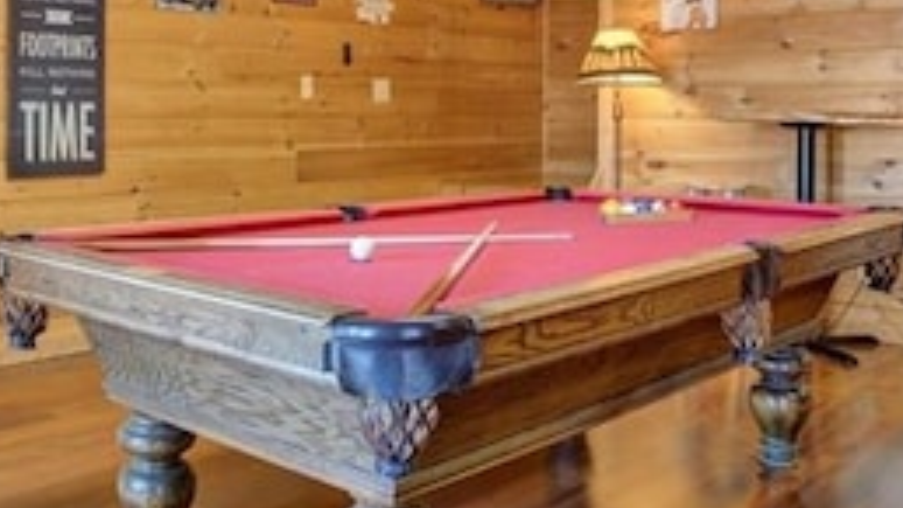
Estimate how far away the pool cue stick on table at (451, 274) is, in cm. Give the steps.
Edge pixels: (496, 224), (420, 314)
True size ≈ 20.7 cm
Size in the image = √((496 - 420)² + (314 - 224)²) = 118 px
Focal length ≈ 1090 px
Distance from the camera = focal length · true size / size in the image = 1090 · 20.7 / 118 = 191.2 cm
